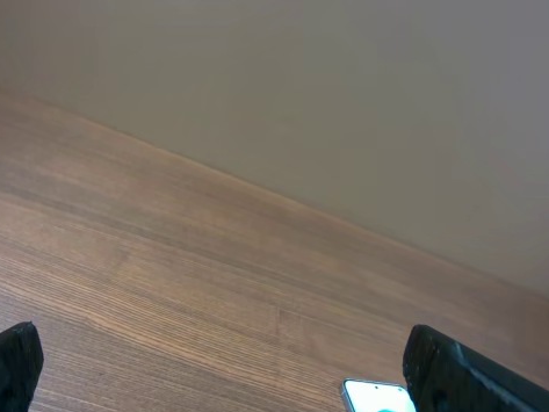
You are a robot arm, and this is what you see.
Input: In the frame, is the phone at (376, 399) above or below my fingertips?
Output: below
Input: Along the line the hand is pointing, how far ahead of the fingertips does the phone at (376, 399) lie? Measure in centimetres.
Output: 14.7
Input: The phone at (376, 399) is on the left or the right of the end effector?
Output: right
